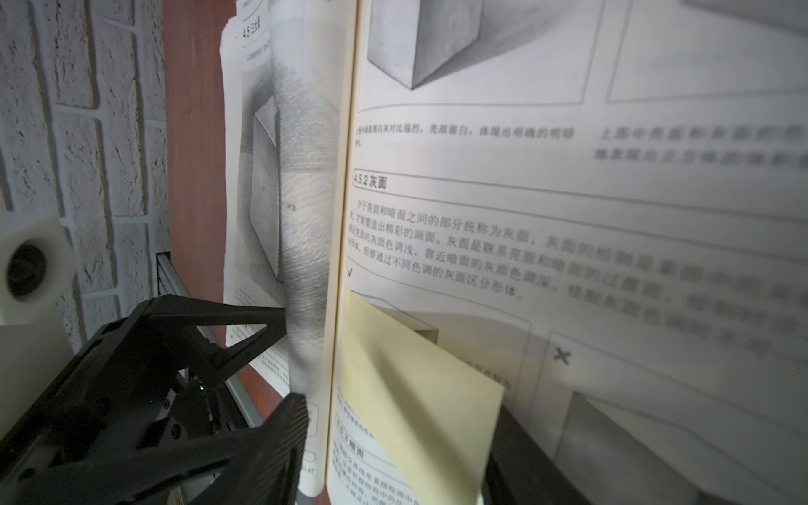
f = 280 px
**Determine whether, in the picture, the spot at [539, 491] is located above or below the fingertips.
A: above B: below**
B

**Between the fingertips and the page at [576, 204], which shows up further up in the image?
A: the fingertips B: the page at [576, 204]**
B

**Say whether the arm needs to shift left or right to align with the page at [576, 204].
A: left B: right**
B

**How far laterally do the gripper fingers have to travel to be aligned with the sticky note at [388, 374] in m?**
left by 0.002 m

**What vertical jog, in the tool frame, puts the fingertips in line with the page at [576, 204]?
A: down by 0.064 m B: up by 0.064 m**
B

